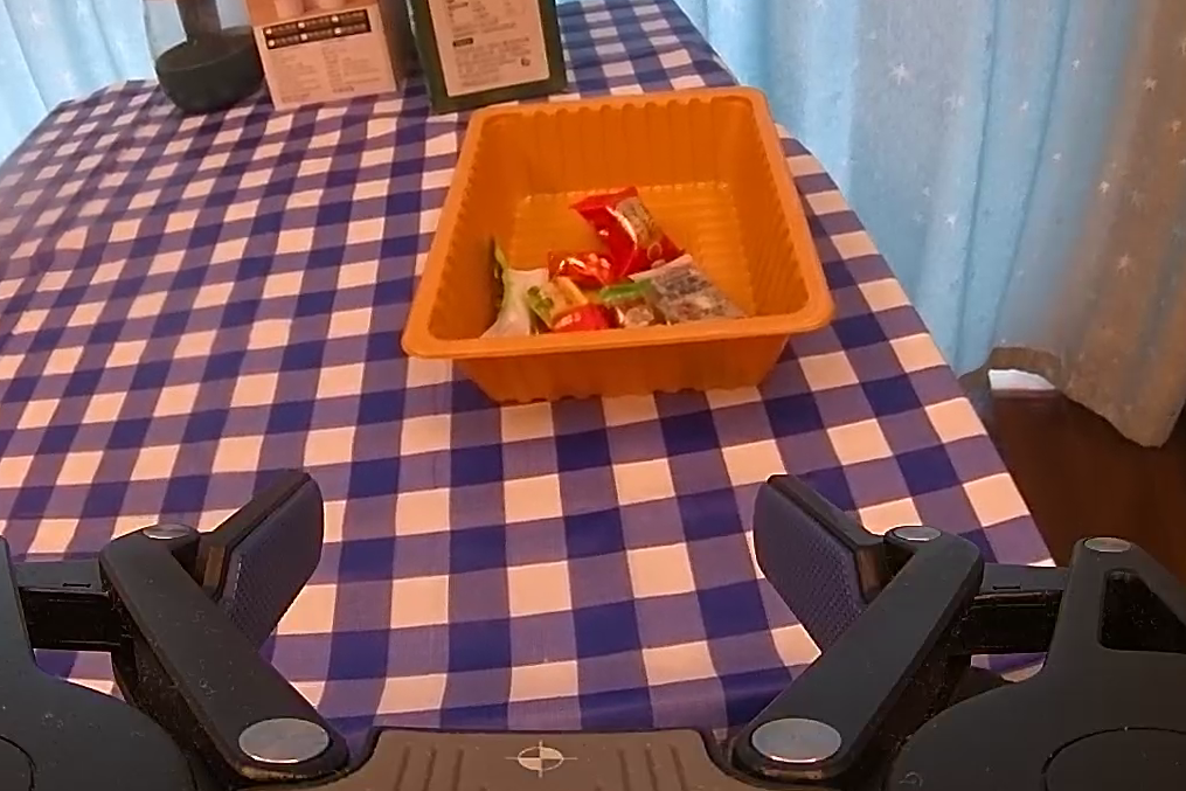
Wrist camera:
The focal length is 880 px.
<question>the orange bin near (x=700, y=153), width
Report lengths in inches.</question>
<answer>about 8.5in</answer>
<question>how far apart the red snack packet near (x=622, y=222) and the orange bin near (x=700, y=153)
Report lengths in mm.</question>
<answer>about 117mm</answer>
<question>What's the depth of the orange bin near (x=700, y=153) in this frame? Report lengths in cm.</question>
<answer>about 63.2cm</answer>
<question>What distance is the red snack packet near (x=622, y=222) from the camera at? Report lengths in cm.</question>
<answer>about 55.3cm</answer>
